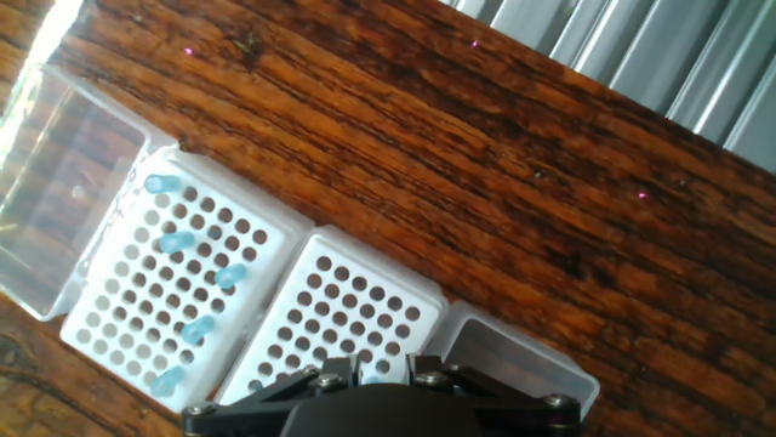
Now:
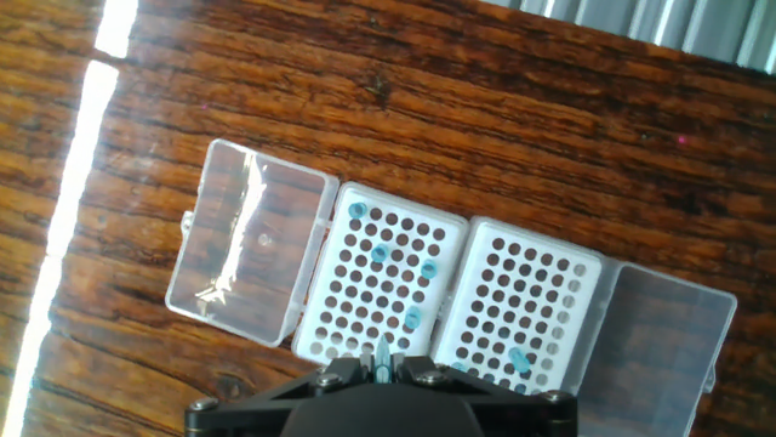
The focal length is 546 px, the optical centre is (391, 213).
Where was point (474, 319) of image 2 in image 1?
[278, 349]
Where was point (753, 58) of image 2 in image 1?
[681, 113]
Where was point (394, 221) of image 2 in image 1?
[210, 208]
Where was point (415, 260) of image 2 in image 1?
[224, 261]
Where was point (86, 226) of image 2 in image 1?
out of view
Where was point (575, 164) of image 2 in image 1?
[455, 188]
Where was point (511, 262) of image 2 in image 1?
[334, 289]
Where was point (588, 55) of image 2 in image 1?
[496, 65]
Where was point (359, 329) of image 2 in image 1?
[139, 327]
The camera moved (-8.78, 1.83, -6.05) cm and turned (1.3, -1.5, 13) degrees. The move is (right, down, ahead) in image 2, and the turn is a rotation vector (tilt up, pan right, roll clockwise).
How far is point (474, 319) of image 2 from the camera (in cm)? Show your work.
In image 1: (278, 349)
Lens distortion: small
With the camera's turn undone = (278, 349) rotated by (-1.3, 1.5, -13) degrees = (327, 382)
Shift in x = 327 − 474 = -147 px
Pixels from centre = 327 − 391 = -64 px
Depth = (focal length × move right − pixels from centre × move ahead) ÷ shift = (546 × (-8.78) − (-64) × (-6.05)) ÷ (-147) = (-4793.88 − 387.2) ÷ (-147) = -5181.08 ÷ (-147) = 35.2 cm
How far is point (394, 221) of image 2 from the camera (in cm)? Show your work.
In image 1: (210, 208)
Lens distortion: small
With the camera's turn undone = (210, 208) rotated by (-1.3, 1.5, -13) degrees = (230, 259)
Shift in x = 230 − 394 = -164 px
Pixels from centre = 230 − 391 = -161 px
Depth = (focal length × move right − pixels from centre × move ahead) ÷ shift = (546 × (-8.78) − (-161) × (-6.05)) ÷ (-164) = (-4793.88 − 974.05) ÷ (-164) = -5767.93 ÷ (-164) = 35.2 cm
